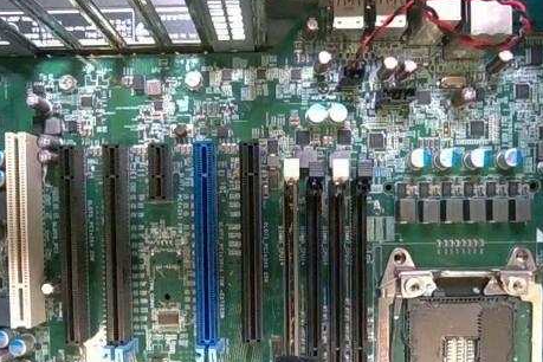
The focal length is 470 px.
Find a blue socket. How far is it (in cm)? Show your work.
Position in the image: (202, 244)
Endpoints: (205, 140), (207, 347)
Size in pixels = √((207 − 205)² + (347 − 140)²) = 207 px
Physical size ≈ 9.1 cm
Depth = focal length × physical size / size in pixels = 470 × 9.1 / 207 = 20.7 cm
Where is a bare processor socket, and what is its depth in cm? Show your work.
Position in the image: (464, 350)
Endpoints: (377, 345), (541, 345)
Size in pixels = 541 − 377 = 164 px
Physical size ≈ 7.6 cm
Depth = focal length × physical size / size in pixels = 470 × 7.6 / 164 = 21.8 cm
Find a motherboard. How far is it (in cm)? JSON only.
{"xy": [167, 92], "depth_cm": 21.3}
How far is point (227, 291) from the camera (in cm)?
21.5
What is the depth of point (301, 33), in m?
0.21
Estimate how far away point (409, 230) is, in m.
0.21
